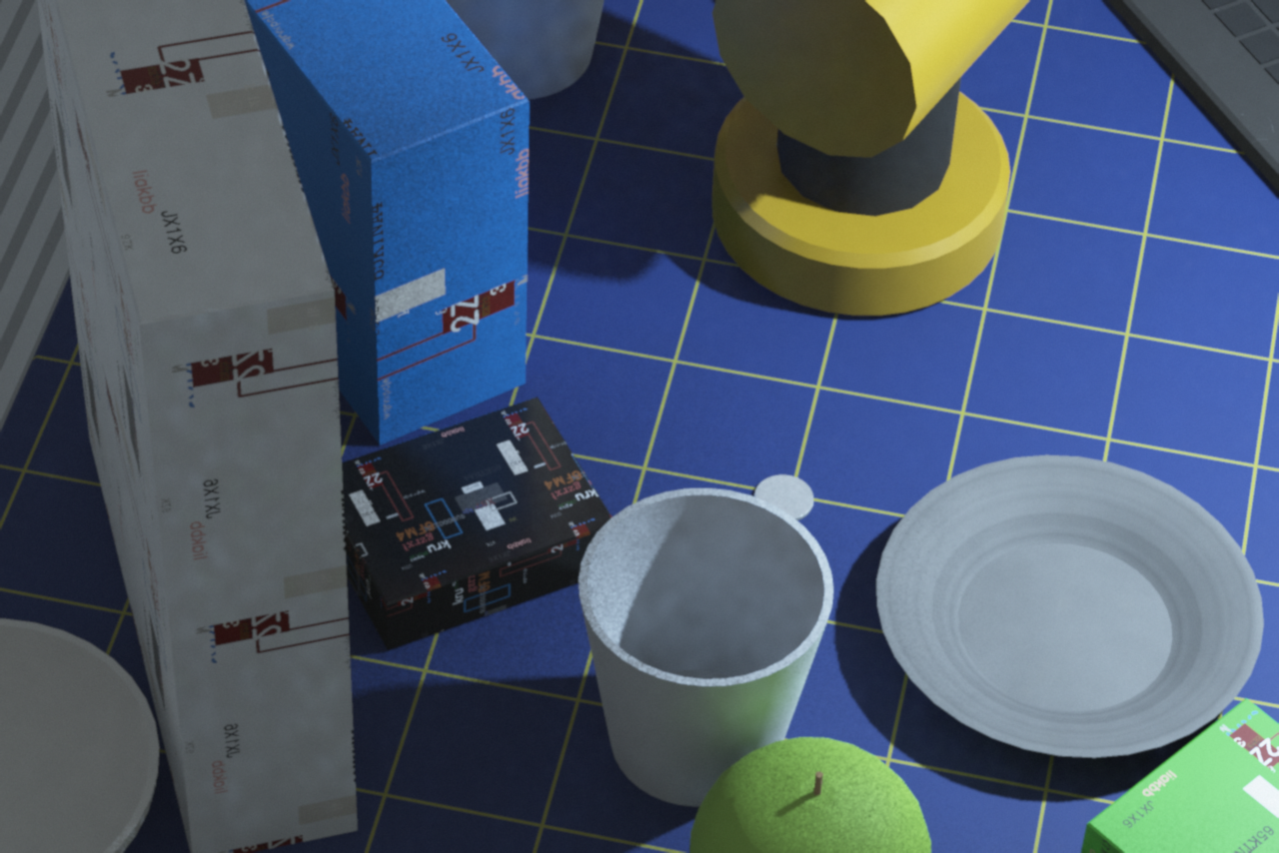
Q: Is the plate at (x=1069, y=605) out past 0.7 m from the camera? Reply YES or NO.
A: YES
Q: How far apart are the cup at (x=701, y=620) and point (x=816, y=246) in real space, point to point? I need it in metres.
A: 0.19 m
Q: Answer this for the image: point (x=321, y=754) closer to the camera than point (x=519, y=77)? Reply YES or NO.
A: YES
